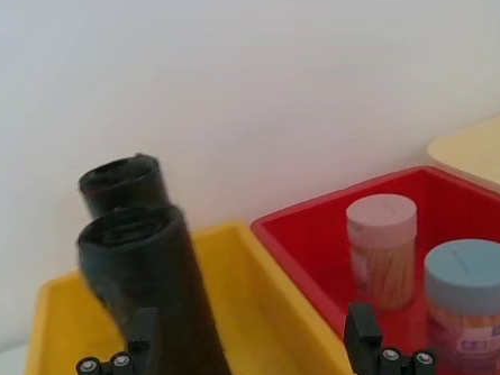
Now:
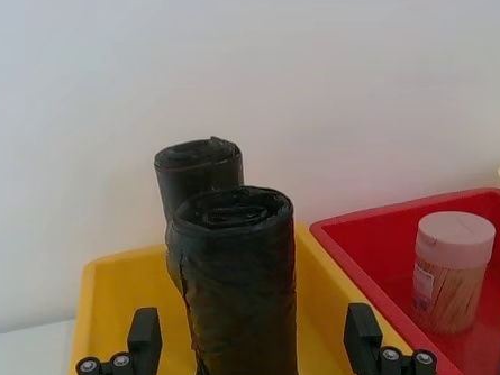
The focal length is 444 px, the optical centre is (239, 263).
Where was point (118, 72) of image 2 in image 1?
[42, 101]
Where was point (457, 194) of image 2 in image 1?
[389, 176]
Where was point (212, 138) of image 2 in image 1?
[137, 155]
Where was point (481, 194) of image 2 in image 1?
[412, 174]
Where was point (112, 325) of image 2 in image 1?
[73, 342]
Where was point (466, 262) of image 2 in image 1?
[394, 241]
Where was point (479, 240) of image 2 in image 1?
[401, 220]
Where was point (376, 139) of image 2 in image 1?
[307, 133]
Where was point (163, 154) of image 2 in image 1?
[86, 177]
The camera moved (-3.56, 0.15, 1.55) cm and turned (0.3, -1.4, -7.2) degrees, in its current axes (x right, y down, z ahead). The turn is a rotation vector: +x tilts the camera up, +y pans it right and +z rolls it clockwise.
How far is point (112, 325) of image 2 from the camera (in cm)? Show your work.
Same point in image 1: (73, 342)
Lens distortion: small
With the camera's turn undone = (73, 342) rotated by (-0.3, 1.4, 7.2) degrees = (76, 323)
Parallax in x = 76 - 112 = -36 px
Pixels from centre = 76 - 239 = -163 px
Depth = (focal length × move right - pixels from centre × move ahead) / parallax = (444 × (-3.56) - (-163) × 1.55) / (-36) = (-1580.64 - (-252.65)) / (-36) = -1327.99 / (-36) = 36.9 cm
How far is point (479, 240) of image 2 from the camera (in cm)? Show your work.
Same point in image 1: (401, 220)
Lens distortion: small
With the camera's turn undone = (401, 220) rotated by (-0.3, 1.4, 7.2) degrees = (417, 243)
Parallax in x = 417 - 479 = -62 px
Pixels from centre = 417 - 239 = 178 px
Depth = (focal length × move right - pixels from centre × move ahead) / parallax = (444 × (-3.56) - 178 × 1.55) / (-62) = (-1580.64 - 275.9) / (-62) = -1856.54 / (-62) = 29.9 cm
